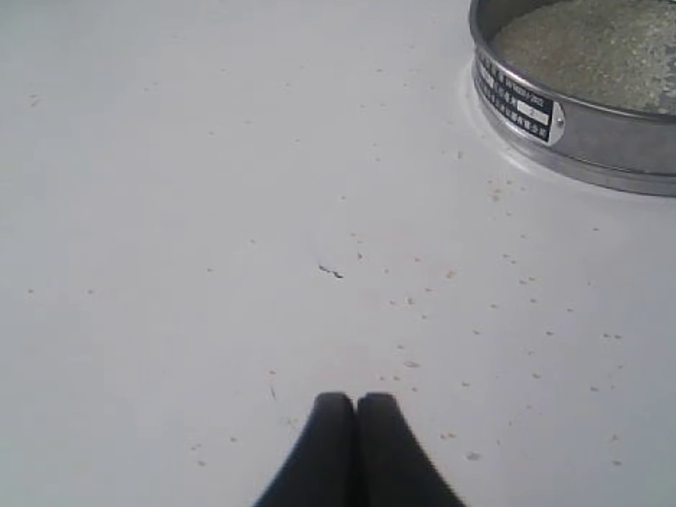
[INFO] point column 469, row 336 depth (mm): 292
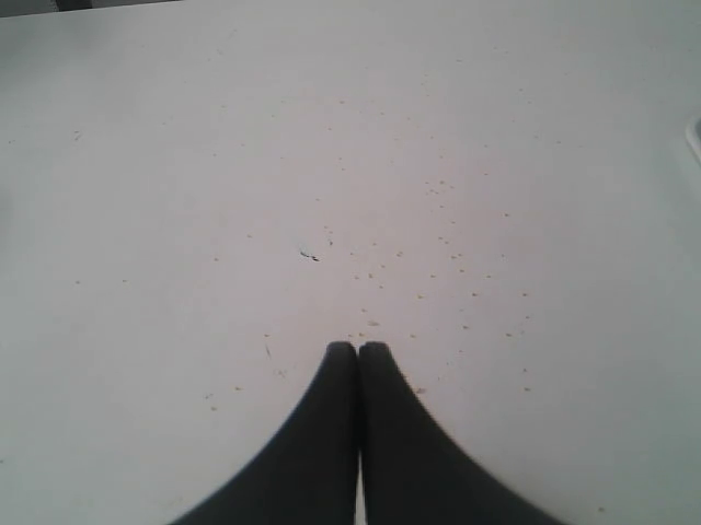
[INFO] point column 72, row 82 depth (mm): 525
